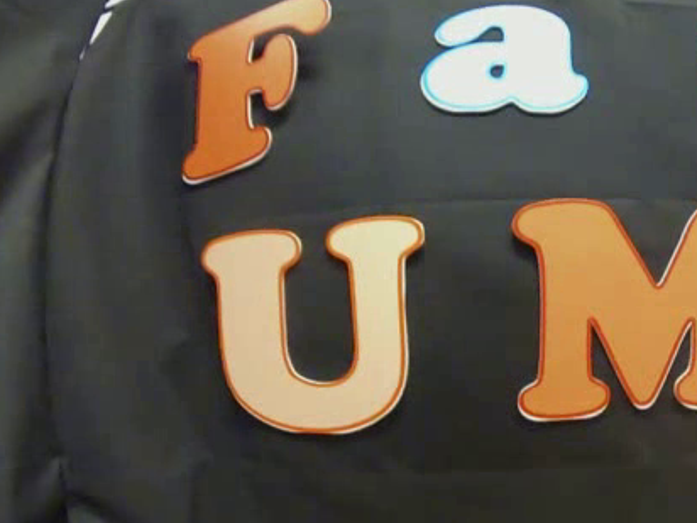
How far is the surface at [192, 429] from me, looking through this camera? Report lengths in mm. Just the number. 600
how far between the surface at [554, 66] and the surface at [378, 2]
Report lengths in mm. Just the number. 232
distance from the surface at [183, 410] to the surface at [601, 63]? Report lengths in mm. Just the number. 652
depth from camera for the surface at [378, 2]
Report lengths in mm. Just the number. 598
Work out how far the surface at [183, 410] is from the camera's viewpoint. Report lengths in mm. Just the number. 605
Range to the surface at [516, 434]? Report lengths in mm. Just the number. 511
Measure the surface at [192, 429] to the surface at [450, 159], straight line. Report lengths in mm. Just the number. 447
